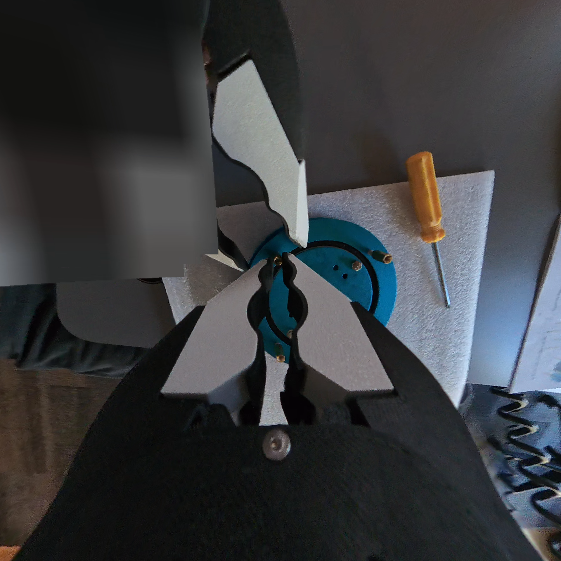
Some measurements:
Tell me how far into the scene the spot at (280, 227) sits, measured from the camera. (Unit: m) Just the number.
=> 0.182
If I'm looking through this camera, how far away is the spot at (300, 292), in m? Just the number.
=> 0.102
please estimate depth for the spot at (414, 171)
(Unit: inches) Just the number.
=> 6.8
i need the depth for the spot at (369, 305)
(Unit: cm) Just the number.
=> 18.3
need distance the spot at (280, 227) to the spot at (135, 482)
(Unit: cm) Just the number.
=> 16.0
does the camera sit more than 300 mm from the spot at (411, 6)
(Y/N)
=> N
